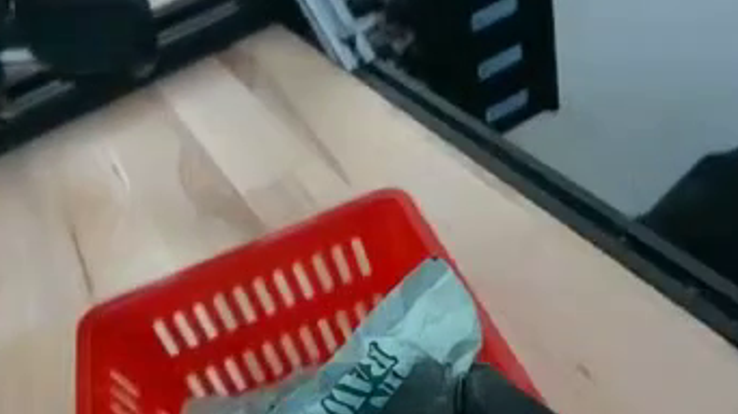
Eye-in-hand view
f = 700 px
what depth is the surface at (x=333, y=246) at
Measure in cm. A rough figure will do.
23 centimeters
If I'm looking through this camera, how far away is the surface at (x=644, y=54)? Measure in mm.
1853 millimeters
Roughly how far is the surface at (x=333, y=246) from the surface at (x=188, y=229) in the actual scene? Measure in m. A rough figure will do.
0.14 meters
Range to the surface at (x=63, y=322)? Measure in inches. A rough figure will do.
12 inches
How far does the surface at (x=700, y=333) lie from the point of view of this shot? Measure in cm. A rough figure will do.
22 centimeters
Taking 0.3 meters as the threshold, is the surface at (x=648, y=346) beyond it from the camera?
nope
